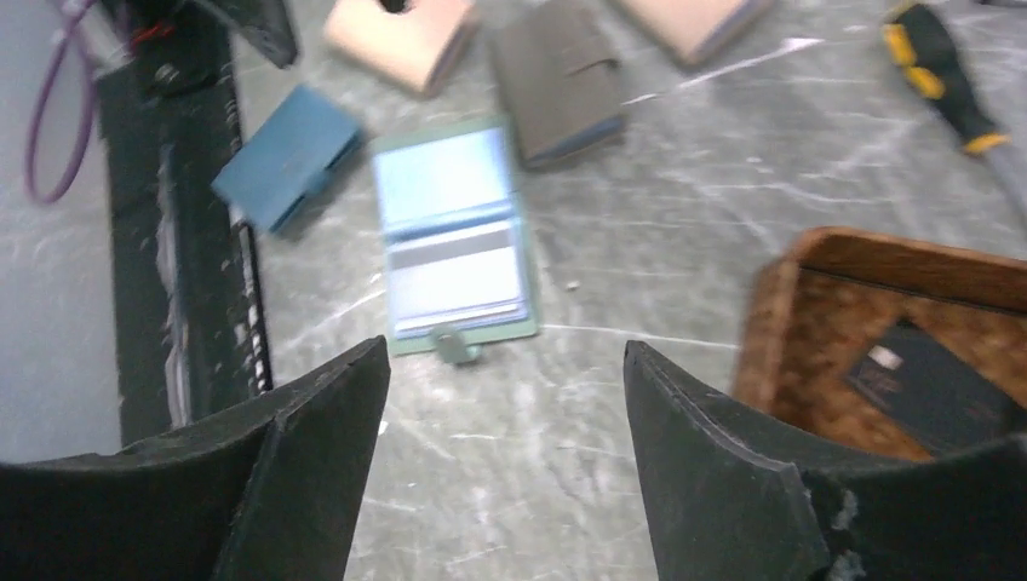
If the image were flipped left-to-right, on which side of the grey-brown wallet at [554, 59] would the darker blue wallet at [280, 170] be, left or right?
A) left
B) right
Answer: B
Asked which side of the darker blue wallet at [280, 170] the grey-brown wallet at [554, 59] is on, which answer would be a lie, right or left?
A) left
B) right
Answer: A
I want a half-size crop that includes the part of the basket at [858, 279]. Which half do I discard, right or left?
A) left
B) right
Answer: A
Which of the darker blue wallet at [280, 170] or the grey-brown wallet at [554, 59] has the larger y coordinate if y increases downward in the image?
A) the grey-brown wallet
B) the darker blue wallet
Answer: B
